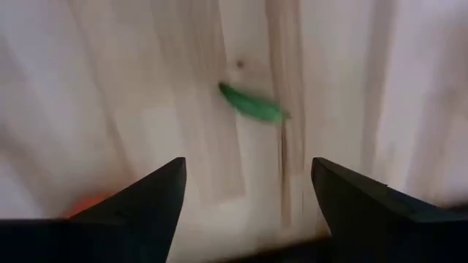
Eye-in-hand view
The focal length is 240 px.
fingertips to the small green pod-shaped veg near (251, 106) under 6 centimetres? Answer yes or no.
No.

